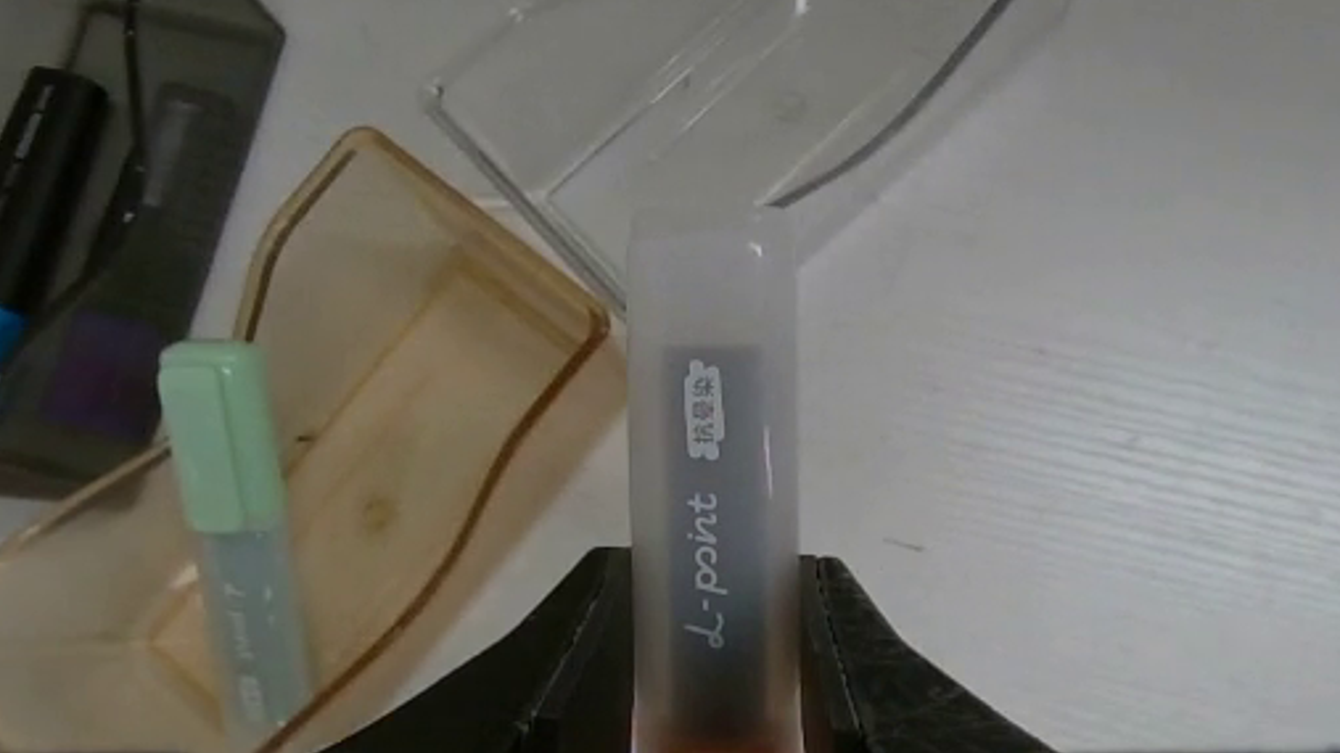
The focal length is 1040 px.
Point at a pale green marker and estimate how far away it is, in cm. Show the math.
Position in the image: (215, 405)
Opposite edges: (202, 541), (286, 525)
Size in the image = √((286 − 202)² + (541 − 525)²) = 86 px
Real size ≈ 2.0 cm
Distance from the camera = focal length × real size / size in the image = 1040 × 2.0 / 86 = 24.2 cm
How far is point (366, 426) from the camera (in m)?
0.295
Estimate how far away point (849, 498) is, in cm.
28.3
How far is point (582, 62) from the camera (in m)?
0.306
